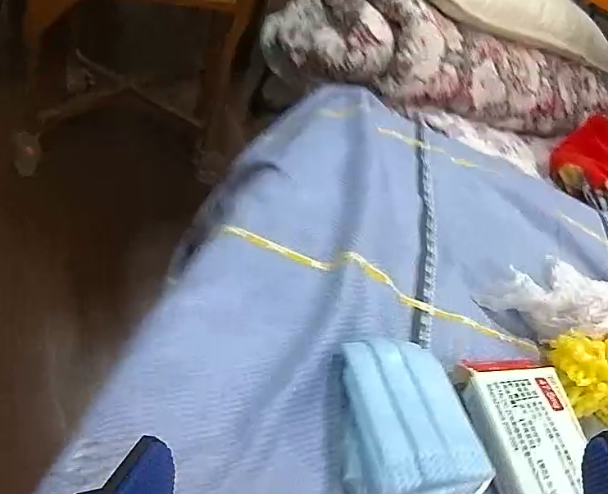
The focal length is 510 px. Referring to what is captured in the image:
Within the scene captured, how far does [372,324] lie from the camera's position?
0.208 meters

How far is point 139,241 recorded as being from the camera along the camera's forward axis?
941mm

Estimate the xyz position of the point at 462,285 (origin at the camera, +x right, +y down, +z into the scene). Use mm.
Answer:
(79, 19, 244)

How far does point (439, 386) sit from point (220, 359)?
0.257 ft

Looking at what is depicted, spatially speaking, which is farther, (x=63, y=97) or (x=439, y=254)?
(x=63, y=97)

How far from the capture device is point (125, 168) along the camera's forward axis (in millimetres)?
1083

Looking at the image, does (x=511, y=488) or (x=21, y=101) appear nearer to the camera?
(x=511, y=488)

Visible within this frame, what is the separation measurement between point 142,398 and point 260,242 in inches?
3.75

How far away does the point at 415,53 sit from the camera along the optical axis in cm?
80.7

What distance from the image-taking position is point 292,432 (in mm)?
163

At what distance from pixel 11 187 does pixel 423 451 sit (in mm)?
1086

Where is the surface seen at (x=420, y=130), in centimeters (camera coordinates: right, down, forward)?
(8.5, -8.8, 36.5)

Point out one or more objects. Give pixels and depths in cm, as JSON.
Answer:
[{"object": "blanket", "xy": [295, 282], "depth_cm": 21.7}, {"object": "crumpled bag", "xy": [566, 297], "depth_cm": 20.8}, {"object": "blue face mask", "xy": [408, 428], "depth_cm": 13.8}]

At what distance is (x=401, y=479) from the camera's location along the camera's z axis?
12.4cm

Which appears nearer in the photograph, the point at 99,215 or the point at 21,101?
the point at 99,215

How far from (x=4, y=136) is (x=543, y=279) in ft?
4.085

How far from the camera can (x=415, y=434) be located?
5.31 inches

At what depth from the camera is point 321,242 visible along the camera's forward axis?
241 millimetres
